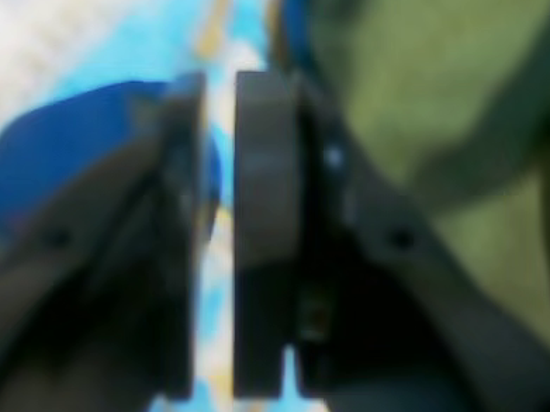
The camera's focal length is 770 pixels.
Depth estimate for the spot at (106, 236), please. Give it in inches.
The spot at (106, 236) sits about 3.3 inches away.
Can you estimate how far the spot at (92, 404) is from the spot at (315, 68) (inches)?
Just about 3.0 inches.
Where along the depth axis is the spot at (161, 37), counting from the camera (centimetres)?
It's 11.9 centimetres away.
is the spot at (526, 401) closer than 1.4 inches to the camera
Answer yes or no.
no
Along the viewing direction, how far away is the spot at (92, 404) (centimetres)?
8.5 centimetres or so.
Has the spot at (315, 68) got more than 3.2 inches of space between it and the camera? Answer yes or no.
yes
